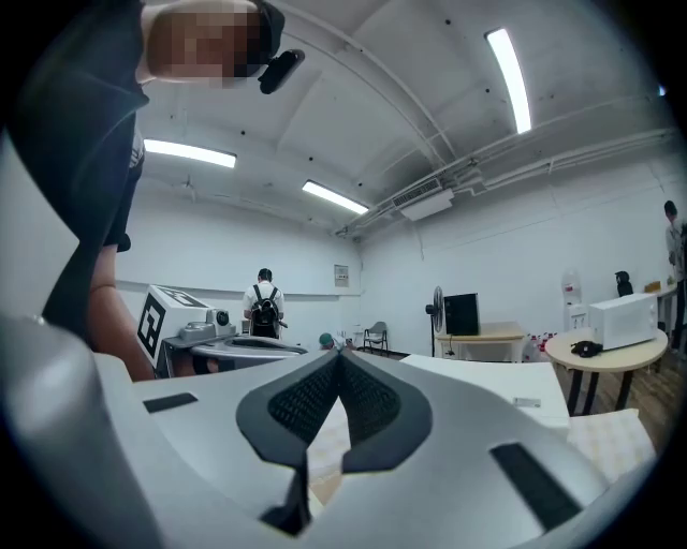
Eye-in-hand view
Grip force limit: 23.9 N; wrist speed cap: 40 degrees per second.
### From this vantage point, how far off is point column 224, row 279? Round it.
approx. 2.5 metres

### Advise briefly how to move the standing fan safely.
Switch it off, then carry it upright by its pole

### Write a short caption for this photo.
Gripper's view of a white-walled workroom

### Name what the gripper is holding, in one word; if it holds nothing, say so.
Nothing

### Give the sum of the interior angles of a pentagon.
540 degrees

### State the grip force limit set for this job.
23.9 N

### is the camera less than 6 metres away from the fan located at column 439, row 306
yep

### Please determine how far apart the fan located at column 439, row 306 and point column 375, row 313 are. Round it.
approx. 1.8 metres

